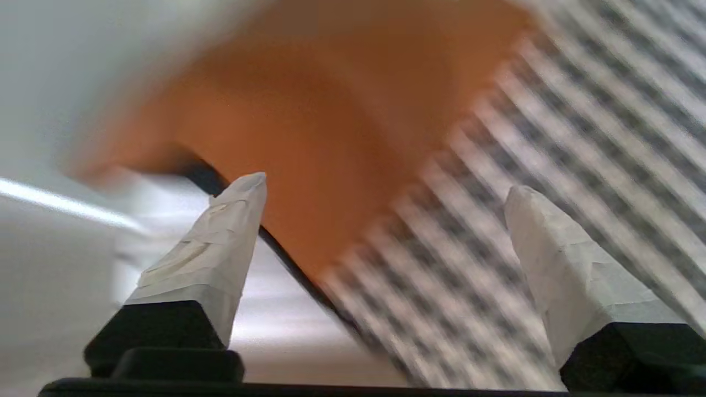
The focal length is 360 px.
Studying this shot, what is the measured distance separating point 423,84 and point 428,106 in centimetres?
1.3

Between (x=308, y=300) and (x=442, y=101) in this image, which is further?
(x=308, y=300)

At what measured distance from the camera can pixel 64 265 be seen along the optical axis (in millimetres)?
230

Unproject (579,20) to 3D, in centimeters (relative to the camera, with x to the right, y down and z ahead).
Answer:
(13.2, -10.6, 20.7)

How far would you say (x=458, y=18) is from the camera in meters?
0.195

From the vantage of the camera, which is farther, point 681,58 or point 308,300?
point 308,300

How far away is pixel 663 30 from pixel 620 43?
28 millimetres

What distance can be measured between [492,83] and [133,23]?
26.7 centimetres

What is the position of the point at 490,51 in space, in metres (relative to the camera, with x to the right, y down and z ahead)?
(0.078, -0.087, 0.203)

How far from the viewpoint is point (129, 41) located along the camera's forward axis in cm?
26.7

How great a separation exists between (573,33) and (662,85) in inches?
2.43

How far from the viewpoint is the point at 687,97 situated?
207 mm

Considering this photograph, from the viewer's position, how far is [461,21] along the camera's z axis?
196 mm

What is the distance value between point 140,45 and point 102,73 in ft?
0.154

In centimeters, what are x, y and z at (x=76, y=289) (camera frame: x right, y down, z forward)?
(-18.7, 5.9, 23.9)

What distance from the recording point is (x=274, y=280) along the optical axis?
0.965ft

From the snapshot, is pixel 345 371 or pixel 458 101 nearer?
pixel 458 101

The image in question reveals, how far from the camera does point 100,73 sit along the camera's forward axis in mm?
242

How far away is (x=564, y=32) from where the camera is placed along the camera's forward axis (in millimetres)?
206

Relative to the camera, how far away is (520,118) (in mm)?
213

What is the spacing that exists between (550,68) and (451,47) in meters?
0.060
